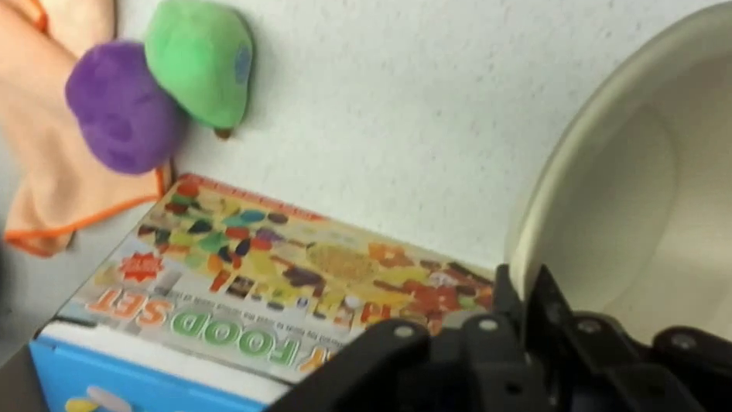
How far is point column 486, row 51 to the tilted white bowl seen at column 683, row 177, in m? Leave out the unit.
0.194
Taking depth into account, what's the distance between point column 31, row 225 and point column 605, row 225, in m? Leave out the unit.
0.456
camera distance: the tilted white bowl seen at column 683, row 177 less than point column 238, row 70?
Yes.
Give the depth of point column 552, row 307 relative to the camera. (Unit: m) Leave out the unit.
0.133
